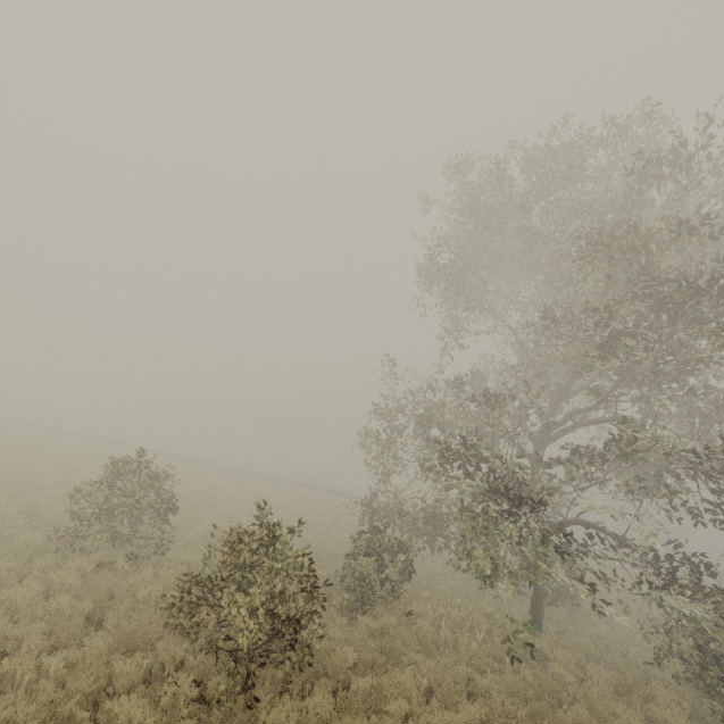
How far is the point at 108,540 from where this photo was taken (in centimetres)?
1108

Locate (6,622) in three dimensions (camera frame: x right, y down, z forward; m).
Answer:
(-6.63, 4.86, 6.79)

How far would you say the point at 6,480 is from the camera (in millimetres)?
16104

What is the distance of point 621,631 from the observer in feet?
45.9

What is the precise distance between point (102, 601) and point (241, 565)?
3986mm

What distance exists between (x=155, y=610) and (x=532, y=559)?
29.1 feet

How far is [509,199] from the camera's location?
11922 millimetres

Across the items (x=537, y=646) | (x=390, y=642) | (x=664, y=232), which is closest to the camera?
(x=664, y=232)

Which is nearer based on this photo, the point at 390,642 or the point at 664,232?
the point at 664,232

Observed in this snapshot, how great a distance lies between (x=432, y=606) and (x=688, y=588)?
6.82 meters

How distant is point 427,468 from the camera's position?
10325mm

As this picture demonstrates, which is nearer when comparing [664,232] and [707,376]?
[664,232]

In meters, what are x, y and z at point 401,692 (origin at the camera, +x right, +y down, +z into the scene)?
(0.79, 6.50, 7.13)

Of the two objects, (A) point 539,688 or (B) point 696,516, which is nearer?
(A) point 539,688

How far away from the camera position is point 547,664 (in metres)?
10.6

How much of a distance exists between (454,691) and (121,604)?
803 centimetres

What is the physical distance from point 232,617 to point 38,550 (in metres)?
7.89

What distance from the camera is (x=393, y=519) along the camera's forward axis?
15.6 metres

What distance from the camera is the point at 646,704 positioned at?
381 inches

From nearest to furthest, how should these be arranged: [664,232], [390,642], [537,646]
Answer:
1. [664,232]
2. [390,642]
3. [537,646]

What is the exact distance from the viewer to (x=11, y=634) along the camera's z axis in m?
6.61
